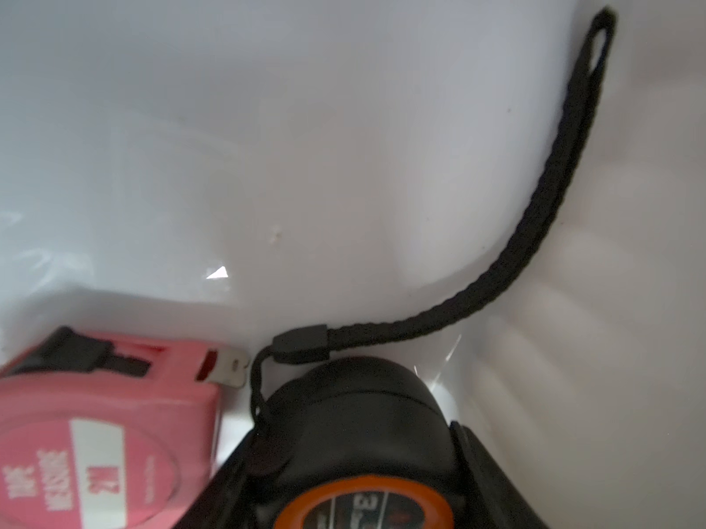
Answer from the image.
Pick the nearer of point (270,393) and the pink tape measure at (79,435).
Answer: The pink tape measure at (79,435).
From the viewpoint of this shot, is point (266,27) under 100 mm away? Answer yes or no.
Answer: Yes.
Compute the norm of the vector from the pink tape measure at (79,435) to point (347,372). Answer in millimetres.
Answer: 63 mm.
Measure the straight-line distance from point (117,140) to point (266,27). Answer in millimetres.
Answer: 37 mm.
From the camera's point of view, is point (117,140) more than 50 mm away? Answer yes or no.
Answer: Yes.
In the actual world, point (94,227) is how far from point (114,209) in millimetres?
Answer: 7 mm.
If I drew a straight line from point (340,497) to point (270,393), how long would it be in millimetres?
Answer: 39 mm.
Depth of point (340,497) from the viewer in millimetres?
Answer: 65 mm.
